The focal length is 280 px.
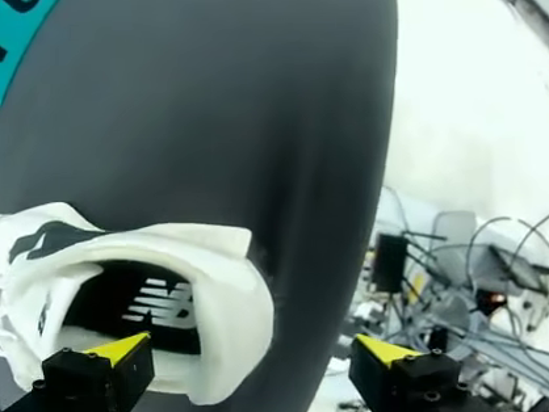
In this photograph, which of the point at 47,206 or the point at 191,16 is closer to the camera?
the point at 47,206

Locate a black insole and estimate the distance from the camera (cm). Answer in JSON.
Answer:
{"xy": [149, 305], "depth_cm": 14.7}

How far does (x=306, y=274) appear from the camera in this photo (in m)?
0.20

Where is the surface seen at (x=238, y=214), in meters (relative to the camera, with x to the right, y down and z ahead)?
(-0.026, 0.006, 0.200)

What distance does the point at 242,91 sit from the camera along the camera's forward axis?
8.03 inches

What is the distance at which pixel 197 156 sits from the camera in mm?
198

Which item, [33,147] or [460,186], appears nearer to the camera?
[33,147]

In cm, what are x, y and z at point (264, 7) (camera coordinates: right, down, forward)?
(-0.5, -18.6, 21.0)

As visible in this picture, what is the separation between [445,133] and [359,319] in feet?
2.84

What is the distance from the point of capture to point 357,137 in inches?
8.34

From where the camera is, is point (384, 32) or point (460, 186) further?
point (460, 186)

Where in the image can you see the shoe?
(160, 274)

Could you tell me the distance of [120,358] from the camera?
0.07 m

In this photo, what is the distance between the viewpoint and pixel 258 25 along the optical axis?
20.8 centimetres

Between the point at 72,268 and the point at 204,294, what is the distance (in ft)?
0.20

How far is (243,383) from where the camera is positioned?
194mm

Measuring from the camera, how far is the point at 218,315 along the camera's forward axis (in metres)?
0.09

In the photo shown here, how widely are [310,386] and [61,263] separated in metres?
0.21

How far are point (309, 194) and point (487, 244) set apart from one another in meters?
0.80
